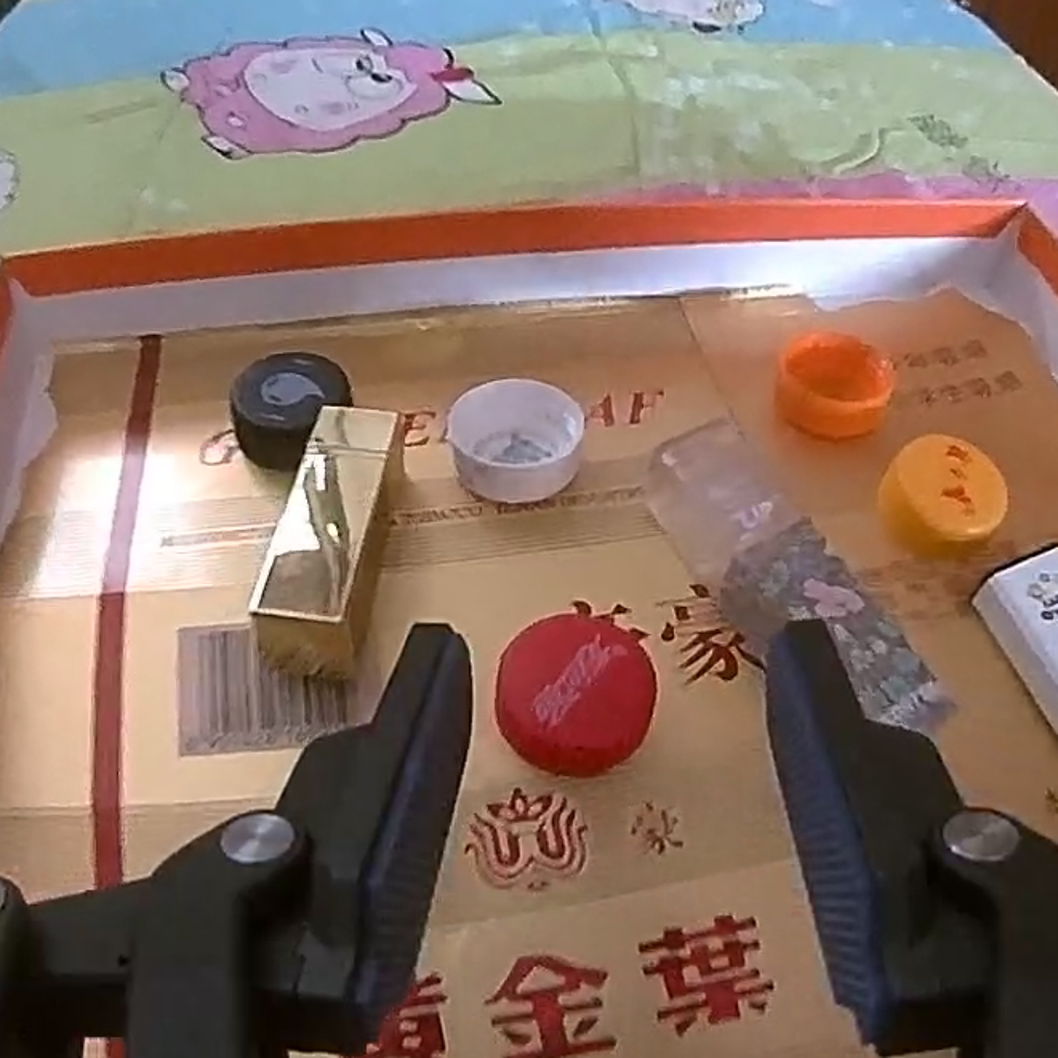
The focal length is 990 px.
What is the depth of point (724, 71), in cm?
40.7
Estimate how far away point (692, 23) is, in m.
0.447
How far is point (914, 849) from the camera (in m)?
0.078
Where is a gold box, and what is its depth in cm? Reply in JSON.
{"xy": [319, 565], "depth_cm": 17.4}
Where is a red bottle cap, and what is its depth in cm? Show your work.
Position in the image: (577, 674)
Edges: (575, 613), (575, 775)
Size in pixels = 775 - 613 = 162 px
True size ≈ 3.0 cm
Depth = focal length * true size / size in pixels = 990 * 3.0 / 162 = 18.3 cm
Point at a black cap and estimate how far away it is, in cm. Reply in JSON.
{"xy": [276, 399], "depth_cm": 21.8}
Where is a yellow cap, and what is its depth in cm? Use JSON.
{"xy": [941, 493], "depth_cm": 21.7}
